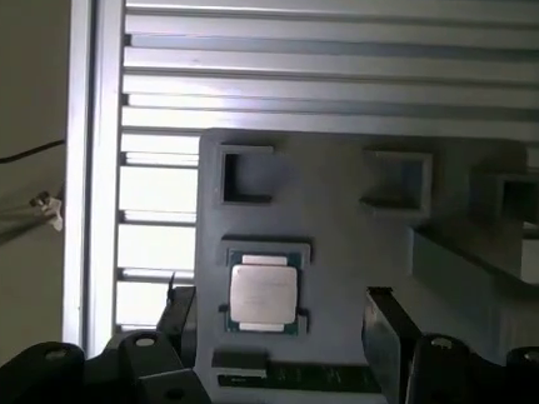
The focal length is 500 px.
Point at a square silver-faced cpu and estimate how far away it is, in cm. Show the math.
Position in the image: (261, 289)
Edges: (231, 297), (297, 299)
Span in the image = √((297 - 231)² + (299 - 297)²) = 66 px
True span ≈ 4.2 cm
Distance = focal length × true span / span in the image = 500 × 4.2 / 66 = 31.8 cm
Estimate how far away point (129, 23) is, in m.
0.332
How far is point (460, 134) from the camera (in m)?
0.330
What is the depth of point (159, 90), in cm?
33.4
